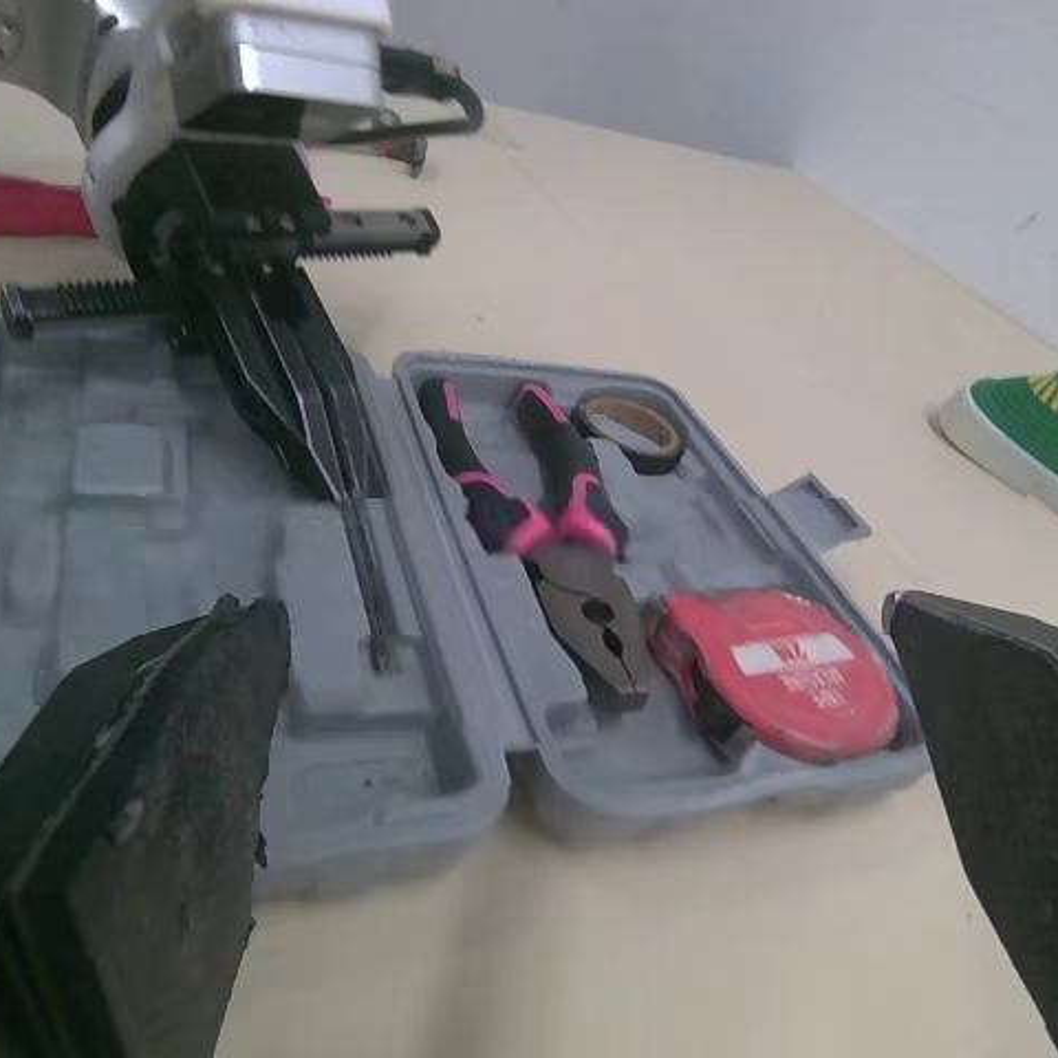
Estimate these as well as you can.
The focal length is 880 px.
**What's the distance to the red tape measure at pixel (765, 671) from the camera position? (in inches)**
The depth is 8.8in.

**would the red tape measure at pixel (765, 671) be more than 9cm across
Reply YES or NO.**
NO

